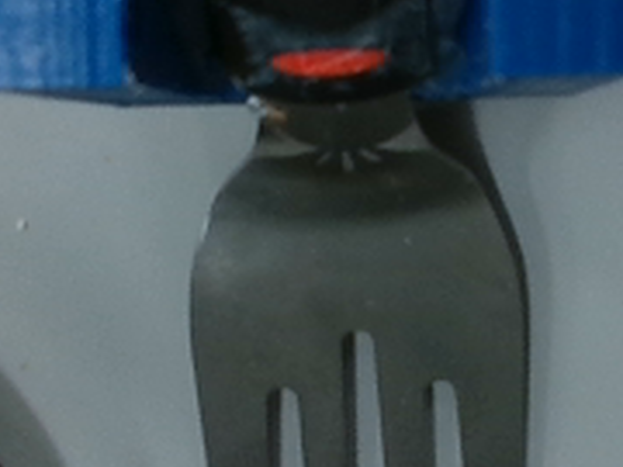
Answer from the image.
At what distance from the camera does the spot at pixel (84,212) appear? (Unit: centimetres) ~13.4 cm
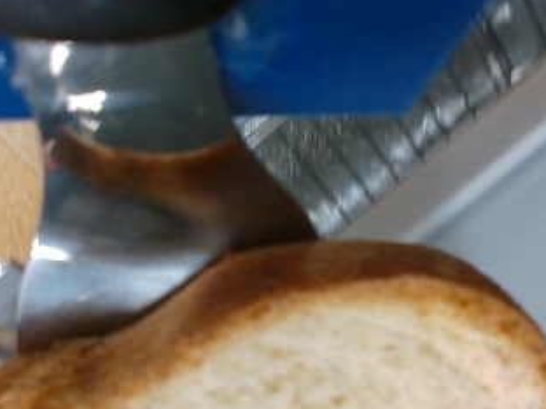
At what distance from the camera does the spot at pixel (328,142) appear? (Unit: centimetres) ~34.9 cm
